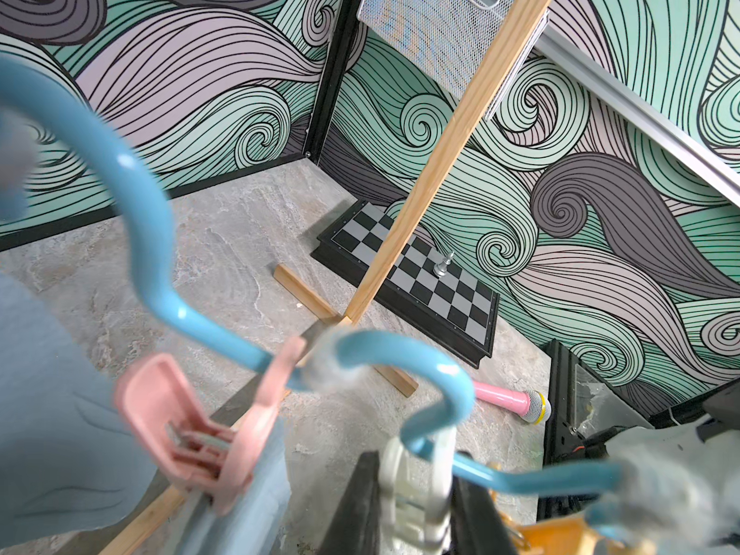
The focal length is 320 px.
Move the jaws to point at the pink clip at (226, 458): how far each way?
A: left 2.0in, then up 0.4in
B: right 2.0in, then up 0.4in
A

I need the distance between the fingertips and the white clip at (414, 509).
0.4in

